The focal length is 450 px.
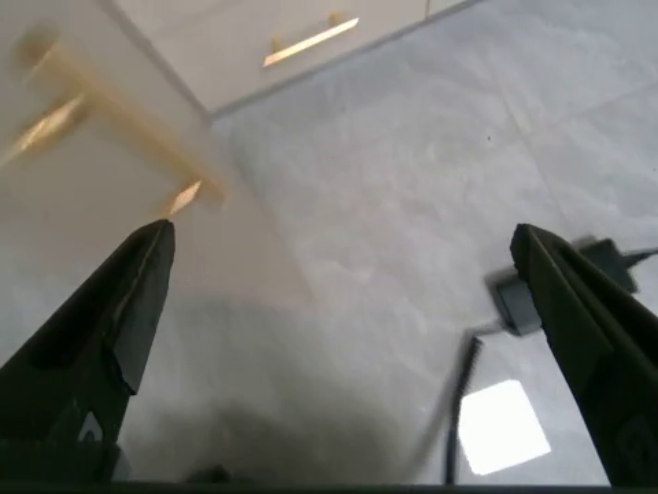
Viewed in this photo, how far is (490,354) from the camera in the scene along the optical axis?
0.776 metres

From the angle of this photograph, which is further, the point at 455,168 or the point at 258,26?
the point at 455,168

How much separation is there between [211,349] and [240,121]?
1.452ft

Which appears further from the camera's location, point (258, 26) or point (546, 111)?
point (546, 111)

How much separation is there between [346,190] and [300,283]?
0.193 m

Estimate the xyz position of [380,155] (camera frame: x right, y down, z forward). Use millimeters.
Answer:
(96, -172, 852)

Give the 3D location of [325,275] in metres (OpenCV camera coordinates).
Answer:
(-0.007, 0.051, 0.826)

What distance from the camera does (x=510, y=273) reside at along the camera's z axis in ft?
2.614

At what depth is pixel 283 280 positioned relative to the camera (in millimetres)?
833

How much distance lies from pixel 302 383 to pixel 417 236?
334 mm

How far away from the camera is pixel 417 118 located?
2.813 feet

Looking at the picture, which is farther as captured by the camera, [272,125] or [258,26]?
[272,125]

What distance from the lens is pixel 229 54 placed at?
66.9 centimetres

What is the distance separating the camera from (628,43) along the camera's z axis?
2.774 feet

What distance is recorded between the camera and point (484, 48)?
0.870m

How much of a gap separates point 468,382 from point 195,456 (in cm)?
50.0

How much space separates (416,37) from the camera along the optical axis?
88.5 centimetres

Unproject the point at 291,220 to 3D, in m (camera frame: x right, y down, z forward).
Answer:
(-0.071, -0.050, 0.848)

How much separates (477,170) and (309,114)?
0.336 meters

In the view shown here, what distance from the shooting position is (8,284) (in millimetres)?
895

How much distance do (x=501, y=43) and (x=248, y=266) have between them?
2.104 ft
